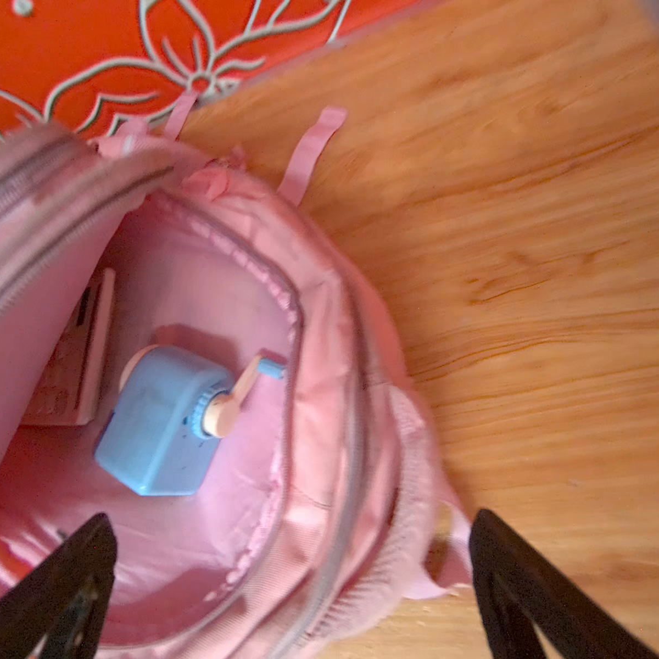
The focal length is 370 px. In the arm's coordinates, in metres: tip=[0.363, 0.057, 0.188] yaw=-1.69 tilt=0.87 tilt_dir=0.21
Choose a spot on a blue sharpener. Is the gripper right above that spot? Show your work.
Blue sharpener: pixel (160, 422)
Going straight down, the gripper lands at: (363, 493)
Gap right in the picture ≈ -0.118 m
Gap up in the picture ≈ 0.035 m
Picture right, in the arm's axes = (cos(yaw), sin(yaw)) = (cos(-1.69), sin(-1.69)) = (-0.119, -0.993)
Picture up, in the arm's axes = (-sin(yaw), cos(yaw)) = (0.993, -0.119)
Move = gap right · picture right + gap up · picture up = -0.118 · (-0.119, -0.993) + 0.035 · (0.993, -0.119) = (0.049, 0.113) m
Goal = tip + move = (0.363, 0.057) + (0.049, 0.113) = (0.412, 0.170) m
Length of the move = √(0.049² + 0.113²) = 0.123 m
Lined up (within 0.02 m)? 0.123 ≥ 0.02, so no
